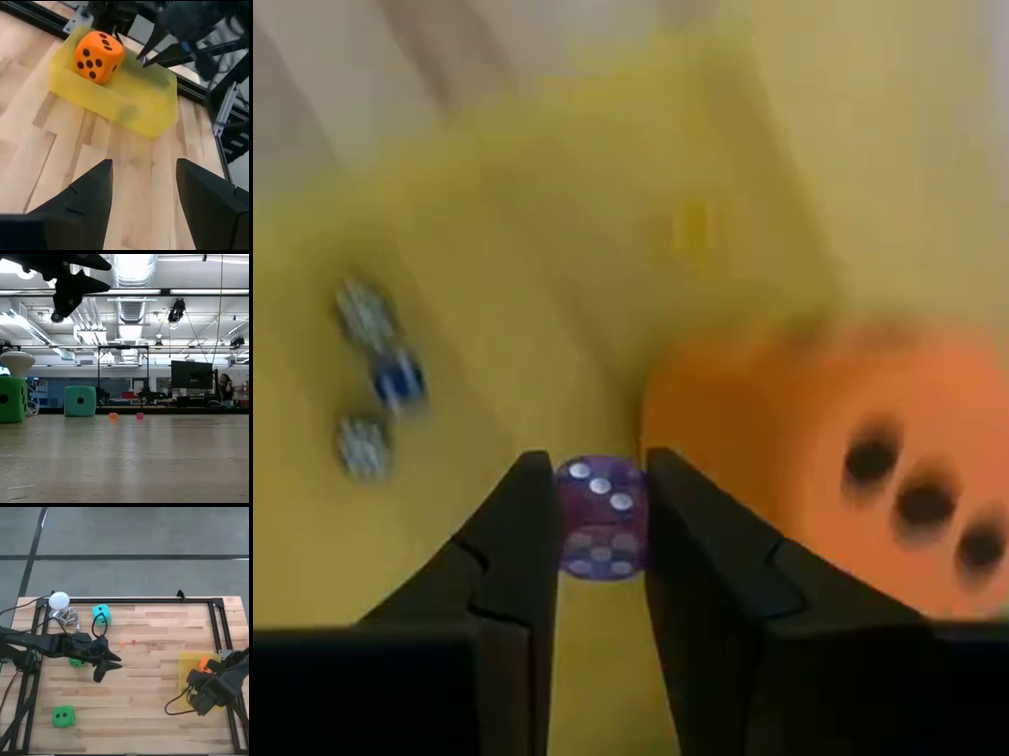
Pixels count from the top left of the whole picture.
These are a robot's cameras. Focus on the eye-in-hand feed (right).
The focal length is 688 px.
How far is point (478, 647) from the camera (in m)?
0.036
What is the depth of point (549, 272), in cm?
21.6
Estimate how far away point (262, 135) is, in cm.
19.0
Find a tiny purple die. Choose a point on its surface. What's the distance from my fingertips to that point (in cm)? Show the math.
Where the fingertips would meet: at (613, 489), depth: about 10.9 cm
Tiny purple die: at (600, 521), depth: about 9.7 cm
Ahead = object depth - fingertip depth = 9.7 - 10.9 = -1.2 cm
Right of the fingertips: about -0.3 cm
Down from the fingertips: about 0.2 cm
Straight-line distance = sqrt(ahead^2 + right^2 + down^2) = sqrt((-1.2)^2 + (-0.3)^2 + 0.2^2) = 1.3 cm
